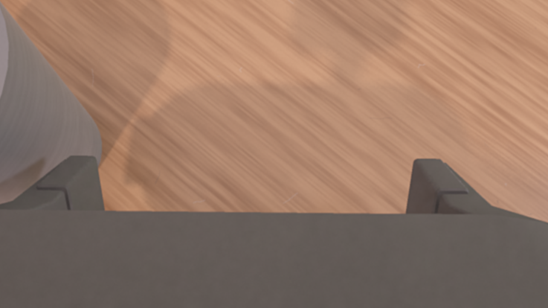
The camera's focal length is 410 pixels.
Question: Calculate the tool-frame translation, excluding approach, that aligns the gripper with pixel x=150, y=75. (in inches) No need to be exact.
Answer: left 2; up 1

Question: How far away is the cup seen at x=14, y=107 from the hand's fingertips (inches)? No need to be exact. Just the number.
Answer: 3

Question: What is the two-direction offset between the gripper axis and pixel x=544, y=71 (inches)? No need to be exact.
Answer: right 6; up 1

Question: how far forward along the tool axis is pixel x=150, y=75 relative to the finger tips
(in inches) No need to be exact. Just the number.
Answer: 3

